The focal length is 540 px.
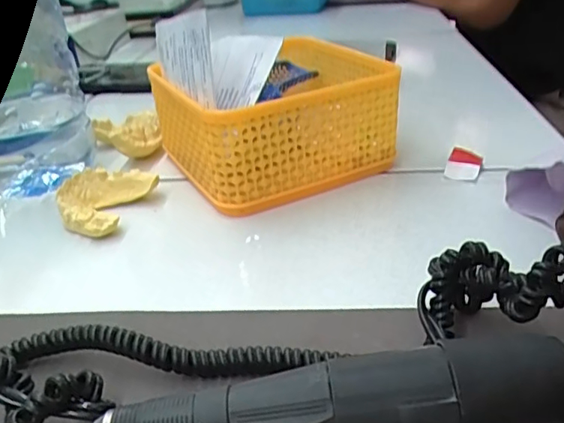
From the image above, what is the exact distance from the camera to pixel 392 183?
341mm

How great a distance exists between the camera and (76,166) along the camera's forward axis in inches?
15.16

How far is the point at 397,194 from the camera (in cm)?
32.6

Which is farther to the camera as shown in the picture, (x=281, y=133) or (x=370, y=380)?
(x=281, y=133)

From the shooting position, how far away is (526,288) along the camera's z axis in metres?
0.18

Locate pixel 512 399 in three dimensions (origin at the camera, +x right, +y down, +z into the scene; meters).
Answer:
(0.069, 0.056, 0.162)

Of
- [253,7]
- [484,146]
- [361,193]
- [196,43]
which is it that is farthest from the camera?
[484,146]

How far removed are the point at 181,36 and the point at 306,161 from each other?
3.96 inches

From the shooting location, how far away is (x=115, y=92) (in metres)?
0.53

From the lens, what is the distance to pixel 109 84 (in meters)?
0.54

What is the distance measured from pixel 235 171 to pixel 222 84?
66mm

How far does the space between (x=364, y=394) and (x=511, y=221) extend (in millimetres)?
177

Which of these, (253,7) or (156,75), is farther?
(253,7)

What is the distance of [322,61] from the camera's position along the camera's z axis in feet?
1.33

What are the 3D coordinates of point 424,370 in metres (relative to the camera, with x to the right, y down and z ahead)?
(0.043, 0.048, 0.164)

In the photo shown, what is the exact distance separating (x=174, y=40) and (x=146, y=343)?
18.8 centimetres

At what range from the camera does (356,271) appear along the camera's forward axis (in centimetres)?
26.3

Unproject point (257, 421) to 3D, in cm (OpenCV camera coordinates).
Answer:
(-0.7, 6.4, 16.4)

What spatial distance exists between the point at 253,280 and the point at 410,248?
0.267ft

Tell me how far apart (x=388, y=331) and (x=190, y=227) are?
0.14 metres

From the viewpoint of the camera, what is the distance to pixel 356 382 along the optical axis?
163 millimetres

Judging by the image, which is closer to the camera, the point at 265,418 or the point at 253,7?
the point at 265,418

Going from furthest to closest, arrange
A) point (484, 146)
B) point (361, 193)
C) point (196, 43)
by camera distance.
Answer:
point (484, 146) → point (361, 193) → point (196, 43)
